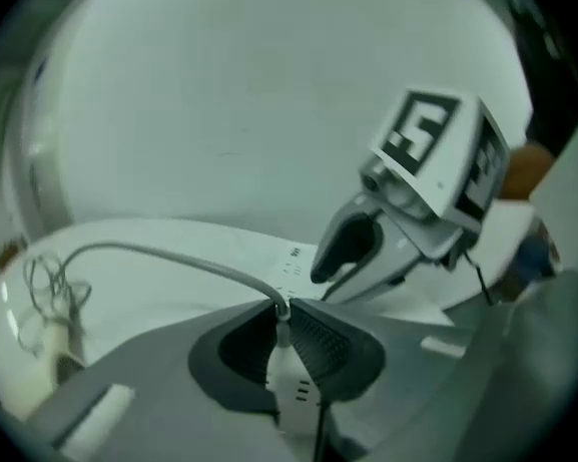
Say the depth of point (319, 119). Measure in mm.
272 mm
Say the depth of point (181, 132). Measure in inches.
10.2 in
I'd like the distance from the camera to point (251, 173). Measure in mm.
320 mm
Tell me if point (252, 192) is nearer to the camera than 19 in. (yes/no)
Yes
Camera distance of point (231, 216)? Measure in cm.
36.5 cm
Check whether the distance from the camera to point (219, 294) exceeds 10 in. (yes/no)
No
